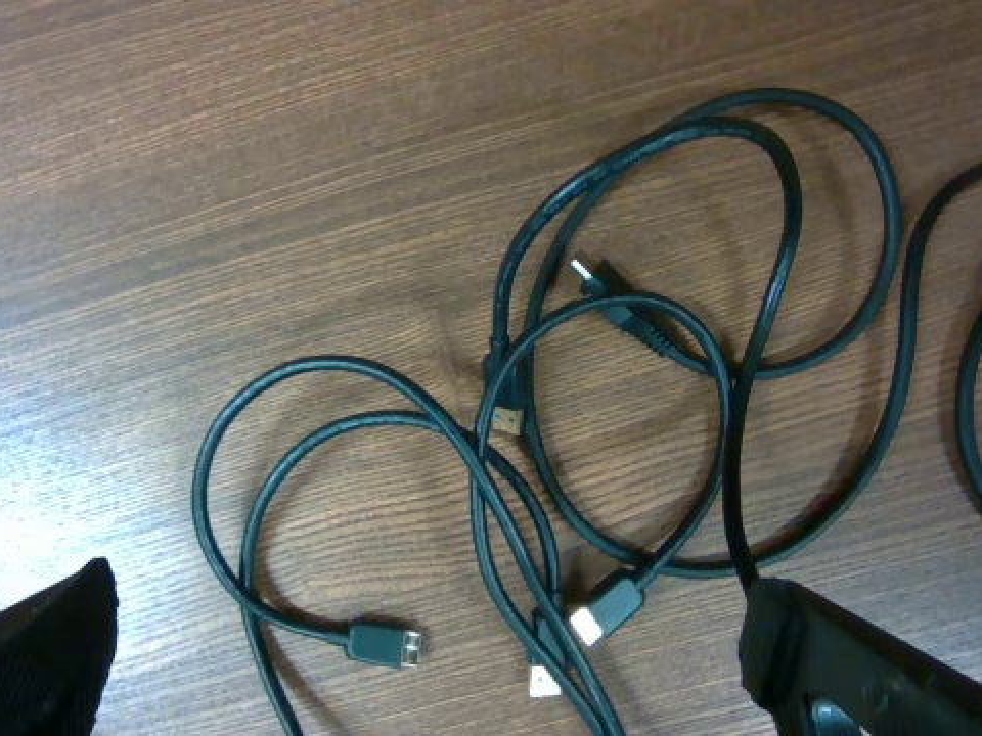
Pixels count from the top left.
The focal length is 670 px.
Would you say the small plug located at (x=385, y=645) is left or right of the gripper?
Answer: Left
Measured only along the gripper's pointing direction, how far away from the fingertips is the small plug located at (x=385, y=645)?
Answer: ~10.6 cm
